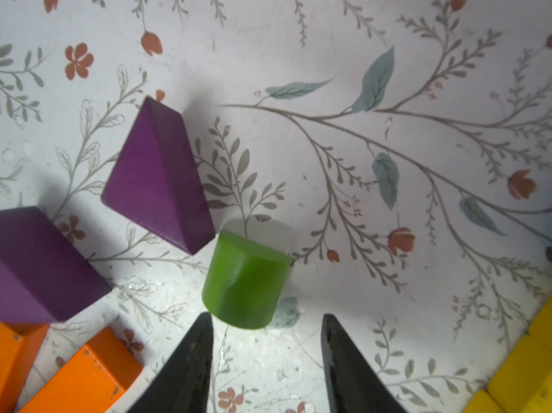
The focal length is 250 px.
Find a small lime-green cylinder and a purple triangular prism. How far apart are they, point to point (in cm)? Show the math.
Small lime-green cylinder: at (244, 279), depth ≈ 9.9 cm
Purple triangular prism: at (29, 268), depth ≈ 10.6 cm
Gap in the image plane ≈ 9.4 cm
Depth gap = 10.6 - 9.9 = 0.7 cm
Distance = √(gap in the image plane² + depth gap²) = √(9.4² + 0.7²) = 9.4 cm
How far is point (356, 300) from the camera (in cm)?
11.4
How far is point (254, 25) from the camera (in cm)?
11.2
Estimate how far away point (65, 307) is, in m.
0.105
